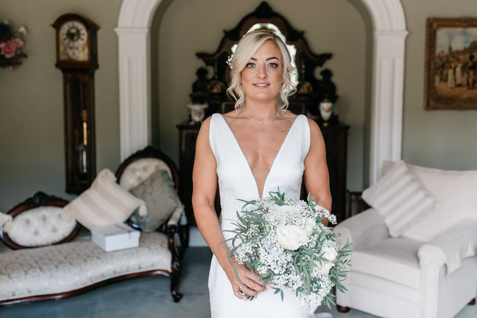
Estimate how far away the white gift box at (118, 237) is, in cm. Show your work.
Edges: (91, 240), (140, 232)
True size ≈ 36.9 cm
Apparent size = √((140 - 91)² + (240 - 232)²) = 50 px
Focal length ≈ 480 px
Depth = focal length × true size / apparent size = 480 × 36.9 / 50 = 354.2 cm
